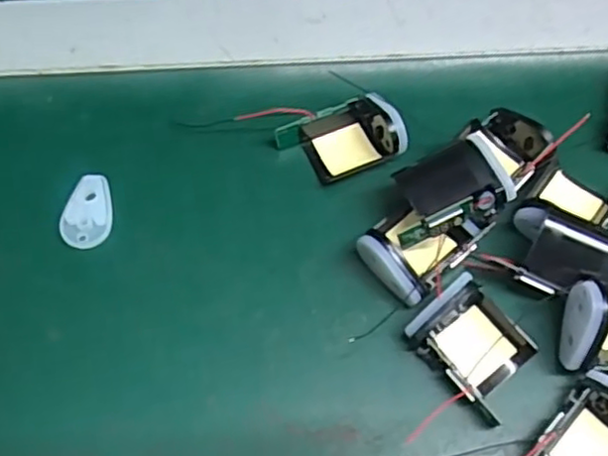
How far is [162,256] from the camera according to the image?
0.296 metres

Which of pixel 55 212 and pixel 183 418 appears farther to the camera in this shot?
pixel 55 212

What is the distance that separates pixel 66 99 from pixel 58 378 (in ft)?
0.453

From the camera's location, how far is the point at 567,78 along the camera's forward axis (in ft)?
1.102

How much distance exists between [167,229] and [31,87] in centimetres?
10.7

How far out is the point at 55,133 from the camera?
12.65 inches

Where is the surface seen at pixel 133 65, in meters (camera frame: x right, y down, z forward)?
(-0.087, -0.082, 0.339)

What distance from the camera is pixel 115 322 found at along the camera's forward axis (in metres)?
0.284

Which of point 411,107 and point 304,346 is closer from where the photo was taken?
point 304,346

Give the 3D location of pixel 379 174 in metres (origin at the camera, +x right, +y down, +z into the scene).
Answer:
(0.035, -0.025, 0.312)

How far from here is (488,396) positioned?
0.271 m

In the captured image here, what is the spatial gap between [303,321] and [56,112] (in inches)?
6.31

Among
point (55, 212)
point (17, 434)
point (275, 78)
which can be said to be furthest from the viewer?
point (275, 78)

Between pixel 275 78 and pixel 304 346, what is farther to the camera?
pixel 275 78

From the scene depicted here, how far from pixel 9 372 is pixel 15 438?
0.090 feet

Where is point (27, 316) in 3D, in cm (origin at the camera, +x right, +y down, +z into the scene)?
(-11.7, 3.8, 28.3)

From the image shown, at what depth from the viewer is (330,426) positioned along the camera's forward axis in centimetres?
26.4

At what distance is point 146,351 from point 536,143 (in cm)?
19.6

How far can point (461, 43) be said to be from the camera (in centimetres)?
34.6

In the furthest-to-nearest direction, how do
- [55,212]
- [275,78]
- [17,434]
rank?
[275,78] > [55,212] > [17,434]

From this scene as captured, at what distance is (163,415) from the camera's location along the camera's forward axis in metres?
0.266

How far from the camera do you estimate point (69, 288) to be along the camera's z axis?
289mm

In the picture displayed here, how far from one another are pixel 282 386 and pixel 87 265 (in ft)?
0.333
